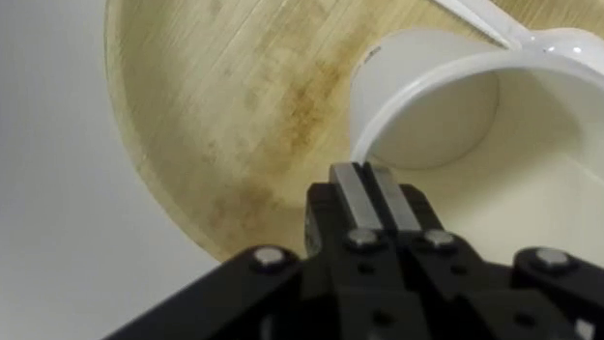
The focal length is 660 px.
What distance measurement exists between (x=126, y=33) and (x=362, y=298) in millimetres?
220

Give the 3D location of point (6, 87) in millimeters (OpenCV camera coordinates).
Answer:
(-164, -46, 350)

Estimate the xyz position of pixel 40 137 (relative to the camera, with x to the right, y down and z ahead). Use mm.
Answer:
(-147, -18, 359)

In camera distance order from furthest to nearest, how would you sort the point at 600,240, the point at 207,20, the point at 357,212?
the point at 207,20 → the point at 600,240 → the point at 357,212

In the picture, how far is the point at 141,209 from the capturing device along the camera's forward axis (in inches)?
14.65

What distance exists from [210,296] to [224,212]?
0.22m

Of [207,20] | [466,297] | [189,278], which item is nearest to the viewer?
[466,297]

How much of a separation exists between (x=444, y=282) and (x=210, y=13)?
8.66 inches

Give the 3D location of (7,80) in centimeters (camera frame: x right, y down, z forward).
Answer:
(-16.3, -4.9, 34.9)

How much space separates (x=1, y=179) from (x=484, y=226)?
26.5 centimetres

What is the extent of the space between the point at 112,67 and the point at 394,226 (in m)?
0.19

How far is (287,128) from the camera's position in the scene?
0.33 metres

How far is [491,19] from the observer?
1.002 ft

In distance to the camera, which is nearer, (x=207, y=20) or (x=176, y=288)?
(x=207, y=20)

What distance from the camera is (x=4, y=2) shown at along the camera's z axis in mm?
336

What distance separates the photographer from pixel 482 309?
0.11m

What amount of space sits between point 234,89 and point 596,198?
170 millimetres

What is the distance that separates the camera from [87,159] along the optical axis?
363mm

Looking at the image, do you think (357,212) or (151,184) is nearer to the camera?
(357,212)

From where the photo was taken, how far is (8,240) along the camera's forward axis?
1.241ft

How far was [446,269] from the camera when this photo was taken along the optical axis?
0.12m

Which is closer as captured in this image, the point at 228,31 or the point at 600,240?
the point at 600,240

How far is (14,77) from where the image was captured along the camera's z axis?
0.35 meters
